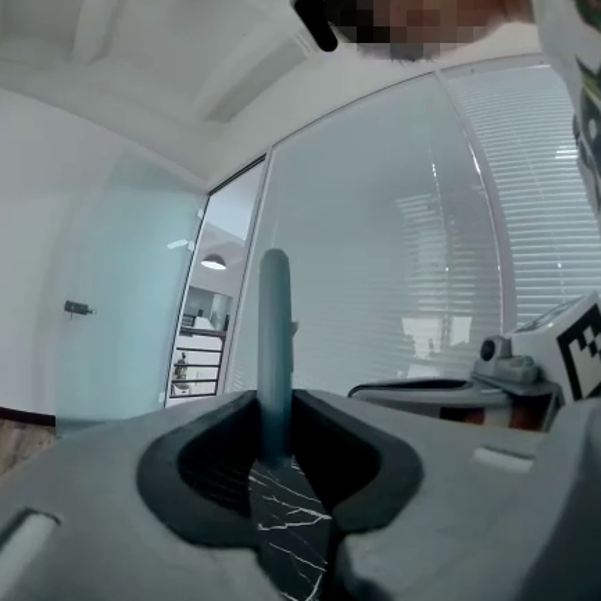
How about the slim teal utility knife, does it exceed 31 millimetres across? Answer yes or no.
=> No
